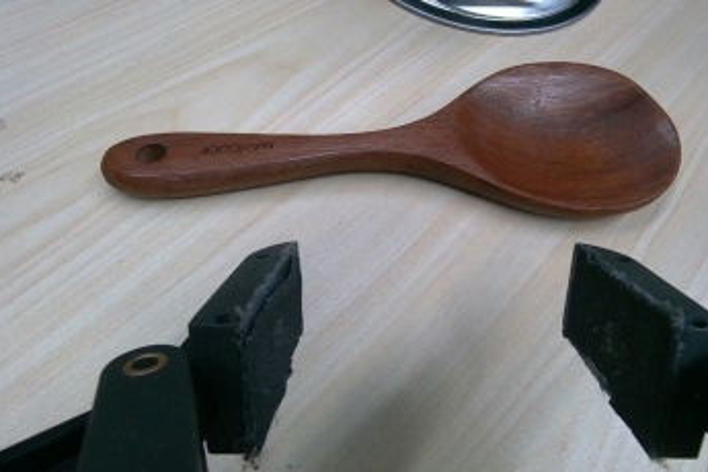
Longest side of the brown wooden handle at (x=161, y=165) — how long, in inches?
About 4.0 inches.

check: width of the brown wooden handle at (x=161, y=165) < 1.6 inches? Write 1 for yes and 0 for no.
1

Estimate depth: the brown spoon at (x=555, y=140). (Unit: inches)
Estimated at 7.2 inches.

